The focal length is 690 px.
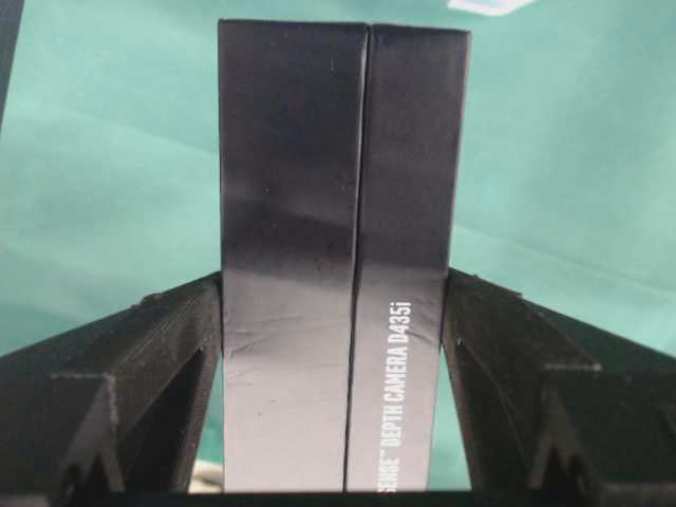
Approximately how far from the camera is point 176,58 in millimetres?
470

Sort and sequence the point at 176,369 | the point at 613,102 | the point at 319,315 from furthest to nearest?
the point at 613,102 > the point at 319,315 > the point at 176,369

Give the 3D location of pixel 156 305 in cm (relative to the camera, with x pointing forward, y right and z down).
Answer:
(12.3, -3.2, 0.8)

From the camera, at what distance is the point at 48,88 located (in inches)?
18.86

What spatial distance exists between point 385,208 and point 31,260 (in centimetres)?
44.0

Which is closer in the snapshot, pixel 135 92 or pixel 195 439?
pixel 195 439

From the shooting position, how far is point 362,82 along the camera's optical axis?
5.07 inches

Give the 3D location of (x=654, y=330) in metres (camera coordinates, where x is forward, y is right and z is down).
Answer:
(0.496, 0.232, 0.048)

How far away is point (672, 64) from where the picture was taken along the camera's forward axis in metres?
0.455

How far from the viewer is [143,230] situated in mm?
500

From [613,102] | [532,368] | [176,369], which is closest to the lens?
[532,368]

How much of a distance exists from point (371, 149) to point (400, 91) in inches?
0.48

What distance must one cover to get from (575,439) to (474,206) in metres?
0.412

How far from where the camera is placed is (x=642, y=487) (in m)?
0.079

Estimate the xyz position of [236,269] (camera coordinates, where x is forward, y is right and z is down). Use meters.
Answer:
(0.142, -0.020, 0.001)

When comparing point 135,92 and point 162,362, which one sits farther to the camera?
point 135,92

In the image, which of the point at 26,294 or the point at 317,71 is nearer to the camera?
the point at 317,71

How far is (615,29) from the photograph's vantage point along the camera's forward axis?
1.484 ft

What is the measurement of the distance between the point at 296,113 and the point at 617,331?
0.432 m

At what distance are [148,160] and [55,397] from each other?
424 millimetres

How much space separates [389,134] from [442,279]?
33mm

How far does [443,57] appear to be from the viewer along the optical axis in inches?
5.07

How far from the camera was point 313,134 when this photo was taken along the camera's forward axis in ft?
0.432
